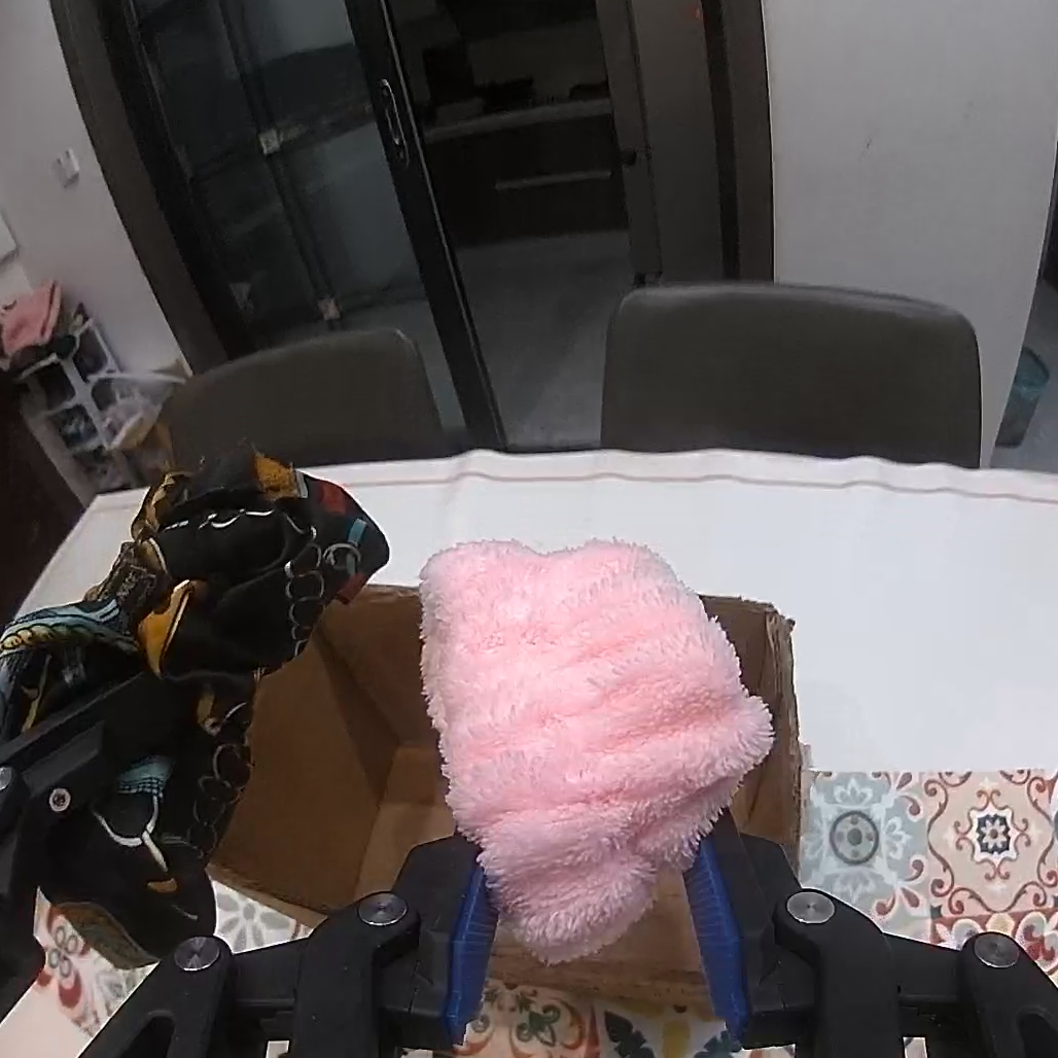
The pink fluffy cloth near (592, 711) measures five centimetres across.
